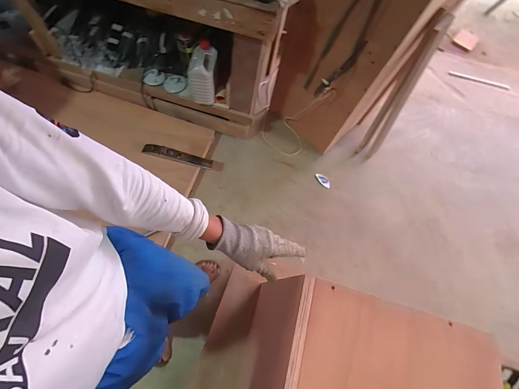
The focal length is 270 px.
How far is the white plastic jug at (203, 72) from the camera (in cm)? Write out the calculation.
Edge pixels: (203, 40), (200, 104)
Real span ≈ 29.5 cm
Apparent span = √((203 - 200)² + (104 - 40)²) = 64 px
Distance from the camera = focal length · real span / apparent span = 270 · 29.5 / 64 = 124.5 cm
